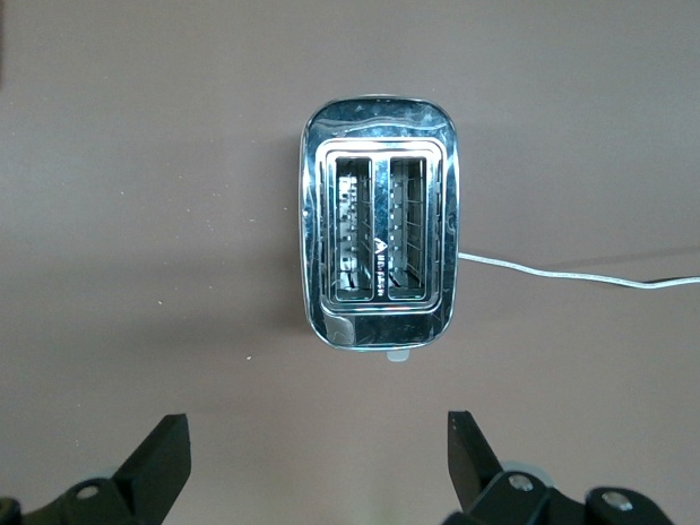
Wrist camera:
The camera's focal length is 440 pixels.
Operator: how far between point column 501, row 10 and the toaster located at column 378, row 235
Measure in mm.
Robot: 375 millimetres
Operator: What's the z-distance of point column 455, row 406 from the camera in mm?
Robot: 655 millimetres
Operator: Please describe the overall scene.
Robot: A toaster with two empty slots stands on a plain greyish-brown surface, and a pale cord extends from it towards the right edge of the view. Small light-coloured specks are scattered on the surface to the left of the toaster. The black fingers of a gripper are visible along the bottom edge.
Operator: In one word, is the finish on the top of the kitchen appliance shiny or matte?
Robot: Shiny
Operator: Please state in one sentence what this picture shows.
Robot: The picture shows a two-slot toaster with a shiny metallic top, viewed from above on a plain greyish-brown surface.
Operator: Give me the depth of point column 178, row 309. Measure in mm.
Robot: 610 millimetres
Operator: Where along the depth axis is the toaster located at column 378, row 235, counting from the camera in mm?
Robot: 430 millimetres
